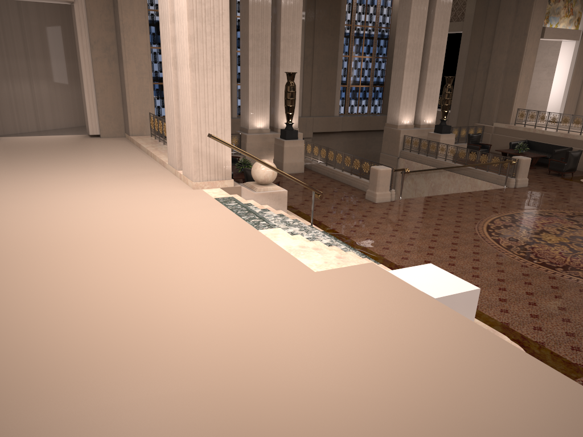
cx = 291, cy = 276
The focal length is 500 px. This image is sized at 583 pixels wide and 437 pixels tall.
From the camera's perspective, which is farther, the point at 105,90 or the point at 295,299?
the point at 105,90

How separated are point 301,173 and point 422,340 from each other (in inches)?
447

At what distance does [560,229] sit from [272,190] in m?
6.22

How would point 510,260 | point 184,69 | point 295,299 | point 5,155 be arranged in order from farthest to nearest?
point 5,155 > point 510,260 > point 184,69 > point 295,299

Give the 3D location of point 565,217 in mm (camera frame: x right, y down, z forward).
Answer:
(6278, -1341, 11511)

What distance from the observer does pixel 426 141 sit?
1766 centimetres

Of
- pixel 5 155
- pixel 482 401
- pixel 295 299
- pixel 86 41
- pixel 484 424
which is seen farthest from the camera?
pixel 86 41

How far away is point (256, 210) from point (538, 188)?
9843mm

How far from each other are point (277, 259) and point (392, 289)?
141 centimetres

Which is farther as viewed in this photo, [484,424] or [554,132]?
[554,132]

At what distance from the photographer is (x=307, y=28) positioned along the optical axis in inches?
869

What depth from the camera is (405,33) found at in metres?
17.0

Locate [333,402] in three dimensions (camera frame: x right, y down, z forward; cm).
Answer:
(28, 85, 340)

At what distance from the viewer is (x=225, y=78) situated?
8284mm

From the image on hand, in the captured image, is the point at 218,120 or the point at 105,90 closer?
the point at 218,120

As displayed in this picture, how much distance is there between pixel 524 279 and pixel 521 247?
5.45 ft

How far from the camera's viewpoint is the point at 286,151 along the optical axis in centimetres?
1461

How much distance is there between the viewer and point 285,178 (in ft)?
46.9

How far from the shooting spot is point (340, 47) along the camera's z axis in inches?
912

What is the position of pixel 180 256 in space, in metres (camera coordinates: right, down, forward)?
(-1.28, -0.23, 5.79)

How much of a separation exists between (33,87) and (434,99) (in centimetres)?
1490

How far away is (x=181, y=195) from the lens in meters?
8.32

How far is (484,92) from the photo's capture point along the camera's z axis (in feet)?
66.7
